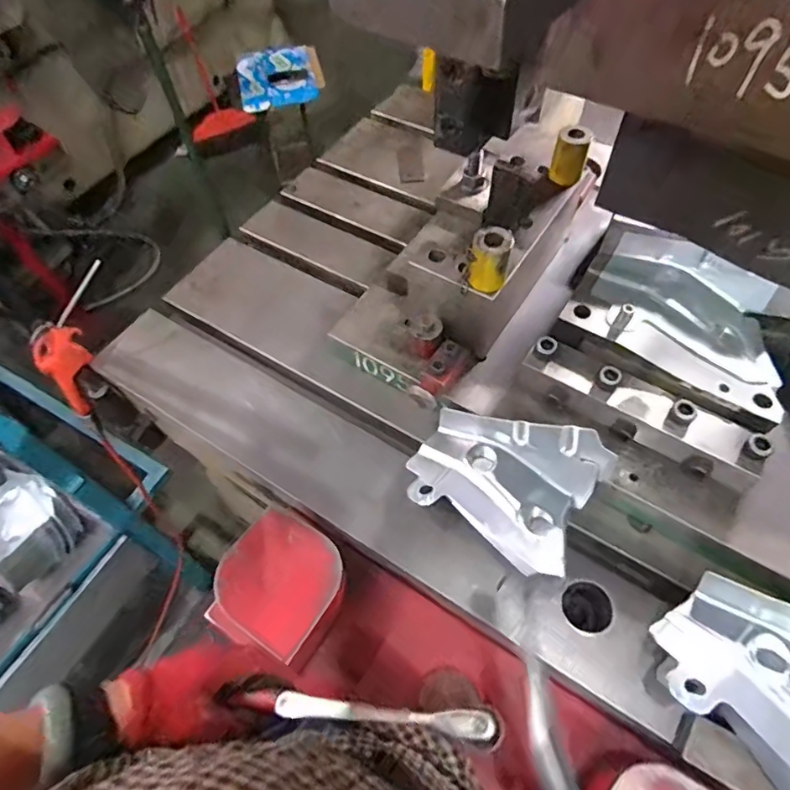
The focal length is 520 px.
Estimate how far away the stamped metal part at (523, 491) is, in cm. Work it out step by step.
Edges: (405, 464), (565, 539)
Real span across the view ≈ 19.4 cm
Span in pixels = sqrt((565 - 405)^2 + (539 - 464)^2) = 177 px
Depth = focal length * real span / span in pixels = 520 * 19.4 / 177 = 57.0 cm
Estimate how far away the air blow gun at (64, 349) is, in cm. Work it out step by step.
Edges: (94, 260), (85, 417)
Real span across the view ≈ 20.8 cm
Span in pixels = sqrt((94 - 85)^2 + (417 - 260)^2) = 157 px
Depth = focal length * real span / span in pixels = 520 * 20.8 / 157 = 68.9 cm
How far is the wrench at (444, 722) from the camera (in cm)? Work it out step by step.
Edges: (273, 709), (502, 730)
Real span across the view ≈ 17.6 cm
Span in pixels = sqrt((502 - 273)^2 + (730 - 709)^2) = 230 px
Depth = focal length * real span / span in pixels = 520 * 17.6 / 230 = 39.8 cm
